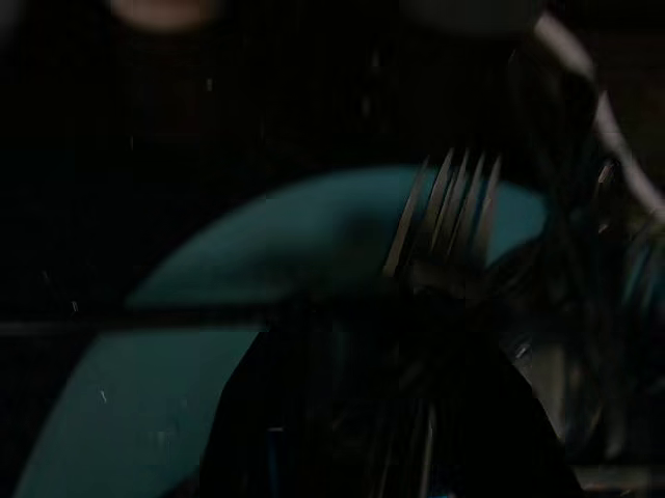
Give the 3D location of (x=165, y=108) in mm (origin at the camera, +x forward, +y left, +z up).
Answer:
(206, 82, 67)

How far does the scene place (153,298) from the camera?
0.413 ft

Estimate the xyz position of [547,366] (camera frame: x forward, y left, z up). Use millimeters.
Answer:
(113, -57, -32)

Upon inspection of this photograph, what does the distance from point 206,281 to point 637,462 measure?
12.6cm

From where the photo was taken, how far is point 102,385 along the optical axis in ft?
0.378

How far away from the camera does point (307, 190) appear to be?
0.151m

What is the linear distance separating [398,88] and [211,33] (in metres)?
0.109

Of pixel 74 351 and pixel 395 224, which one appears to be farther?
pixel 395 224

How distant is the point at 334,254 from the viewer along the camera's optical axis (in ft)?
0.462

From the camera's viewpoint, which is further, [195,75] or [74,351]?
[195,75]

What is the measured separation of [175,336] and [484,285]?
0.299 ft

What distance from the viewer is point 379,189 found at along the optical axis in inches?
6.04

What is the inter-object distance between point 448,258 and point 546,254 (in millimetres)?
30

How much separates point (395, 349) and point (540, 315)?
45 millimetres

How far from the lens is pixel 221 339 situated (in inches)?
4.90

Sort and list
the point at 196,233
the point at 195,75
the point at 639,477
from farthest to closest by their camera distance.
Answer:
the point at 195,75, the point at 196,233, the point at 639,477

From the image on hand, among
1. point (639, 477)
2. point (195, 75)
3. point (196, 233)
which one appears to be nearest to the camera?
point (639, 477)

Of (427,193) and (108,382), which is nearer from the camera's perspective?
(108,382)

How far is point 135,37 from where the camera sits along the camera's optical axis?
0.752 feet

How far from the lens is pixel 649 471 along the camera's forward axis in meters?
0.107

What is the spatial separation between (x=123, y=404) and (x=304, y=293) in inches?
2.30

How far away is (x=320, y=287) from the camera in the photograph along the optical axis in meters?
0.134

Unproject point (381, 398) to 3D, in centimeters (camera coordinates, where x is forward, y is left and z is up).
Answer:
(9.9, -1.1, -3.6)
